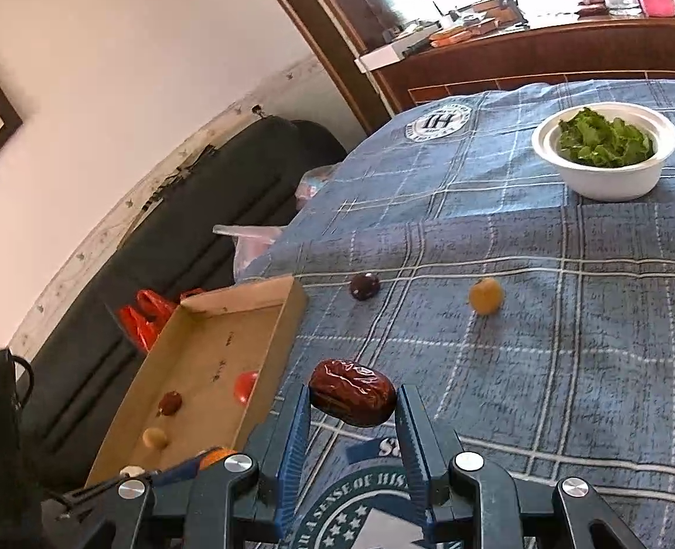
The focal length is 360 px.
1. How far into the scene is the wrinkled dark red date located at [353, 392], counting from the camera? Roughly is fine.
Somewhere near 12 centimeters.
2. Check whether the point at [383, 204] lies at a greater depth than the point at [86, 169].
No.
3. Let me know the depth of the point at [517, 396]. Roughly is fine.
Looks like 19 centimeters.
